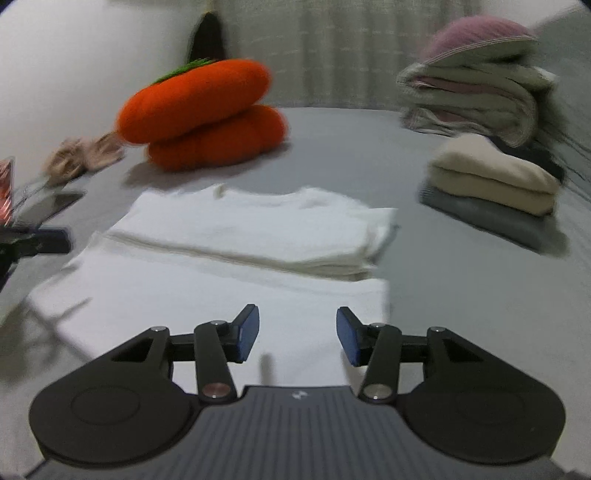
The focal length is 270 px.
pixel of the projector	can't see any projector
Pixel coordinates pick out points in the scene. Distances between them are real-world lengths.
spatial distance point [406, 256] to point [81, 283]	35.6 cm
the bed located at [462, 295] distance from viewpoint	21.2 cm
